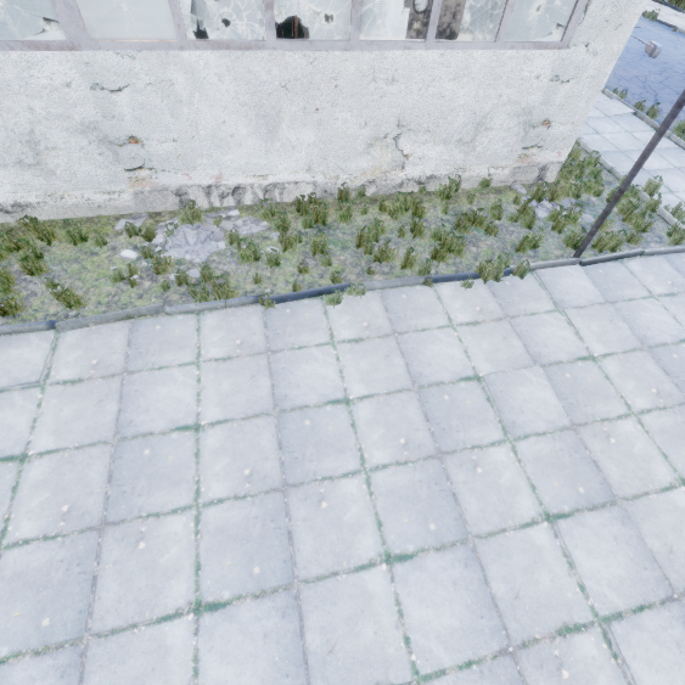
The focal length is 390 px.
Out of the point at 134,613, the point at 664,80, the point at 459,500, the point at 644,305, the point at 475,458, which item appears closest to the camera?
the point at 134,613

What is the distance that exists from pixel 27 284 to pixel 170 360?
3025mm

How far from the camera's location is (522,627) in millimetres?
4036

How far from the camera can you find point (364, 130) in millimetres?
7286

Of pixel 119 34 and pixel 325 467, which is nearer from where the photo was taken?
pixel 325 467

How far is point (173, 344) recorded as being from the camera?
588cm

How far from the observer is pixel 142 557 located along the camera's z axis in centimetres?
426

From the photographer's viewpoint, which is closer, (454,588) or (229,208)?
(454,588)

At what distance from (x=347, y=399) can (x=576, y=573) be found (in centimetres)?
328

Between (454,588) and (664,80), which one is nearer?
(454,588)

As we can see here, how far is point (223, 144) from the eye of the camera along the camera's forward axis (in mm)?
6967

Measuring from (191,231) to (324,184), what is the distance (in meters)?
2.83

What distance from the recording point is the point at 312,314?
6364 mm

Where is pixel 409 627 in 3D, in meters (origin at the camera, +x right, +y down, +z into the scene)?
(0.68, 2.86, 4.00)

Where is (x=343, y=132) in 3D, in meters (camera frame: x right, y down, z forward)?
(0.03, -3.98, 7.23)

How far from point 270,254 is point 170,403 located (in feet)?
9.76

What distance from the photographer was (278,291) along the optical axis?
21.8 ft

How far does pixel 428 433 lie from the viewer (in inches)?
206

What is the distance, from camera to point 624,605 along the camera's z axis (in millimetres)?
4170

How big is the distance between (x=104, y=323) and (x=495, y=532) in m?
6.16

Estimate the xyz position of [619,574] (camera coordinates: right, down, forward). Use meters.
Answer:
(3.07, 2.56, 4.32)

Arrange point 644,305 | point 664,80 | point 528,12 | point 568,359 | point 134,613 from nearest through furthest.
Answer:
point 134,613 < point 568,359 < point 644,305 < point 528,12 < point 664,80

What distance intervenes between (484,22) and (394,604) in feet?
45.0
